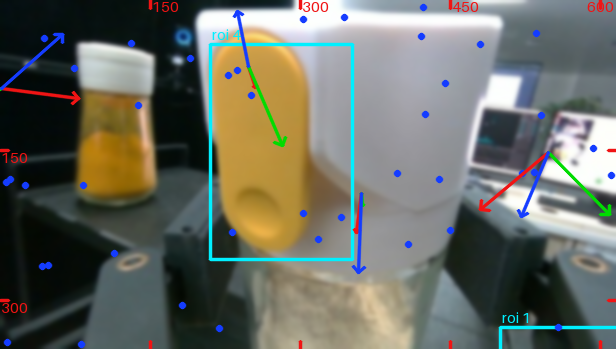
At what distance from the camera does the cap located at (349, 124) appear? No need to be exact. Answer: 5 centimetres
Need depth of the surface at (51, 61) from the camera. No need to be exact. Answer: 91 centimetres
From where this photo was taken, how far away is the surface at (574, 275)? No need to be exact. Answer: 6 centimetres
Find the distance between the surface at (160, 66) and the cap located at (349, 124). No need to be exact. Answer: 137 centimetres
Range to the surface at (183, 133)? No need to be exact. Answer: 135 centimetres
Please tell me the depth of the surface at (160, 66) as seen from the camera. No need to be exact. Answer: 122 centimetres
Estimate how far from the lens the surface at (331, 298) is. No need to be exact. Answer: 7 centimetres
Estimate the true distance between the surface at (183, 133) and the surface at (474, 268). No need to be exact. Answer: 140 centimetres
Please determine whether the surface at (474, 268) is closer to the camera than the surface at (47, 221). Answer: Yes
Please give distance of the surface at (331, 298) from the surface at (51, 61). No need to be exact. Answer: 118 centimetres
